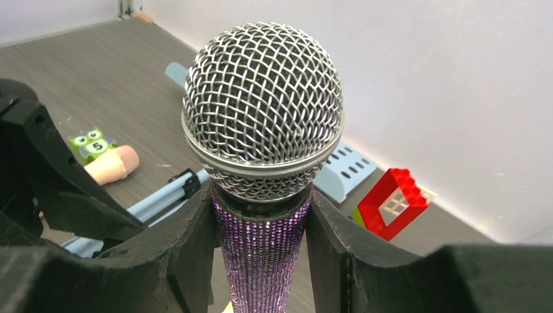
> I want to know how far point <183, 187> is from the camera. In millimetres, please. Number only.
452
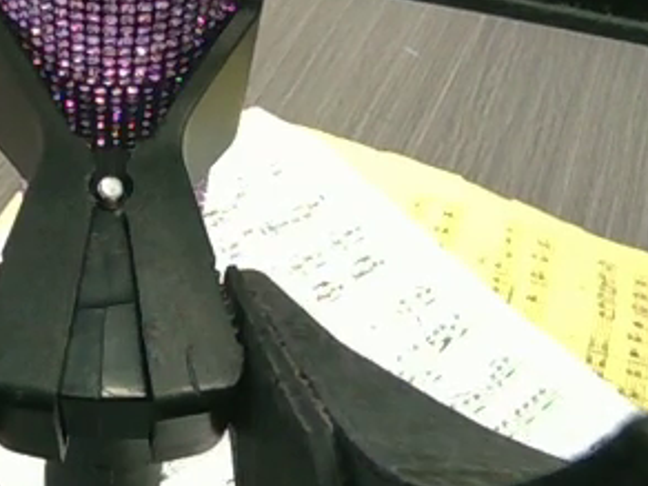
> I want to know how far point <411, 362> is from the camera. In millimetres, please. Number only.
394
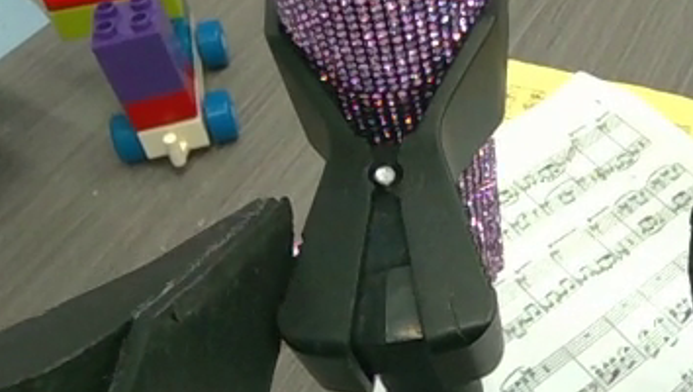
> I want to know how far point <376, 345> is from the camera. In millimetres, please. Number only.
131
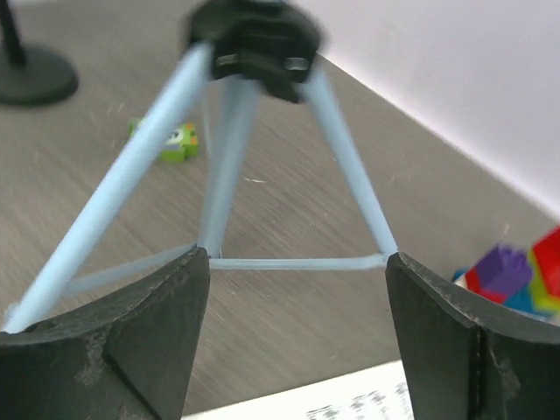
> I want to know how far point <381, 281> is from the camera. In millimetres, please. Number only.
396
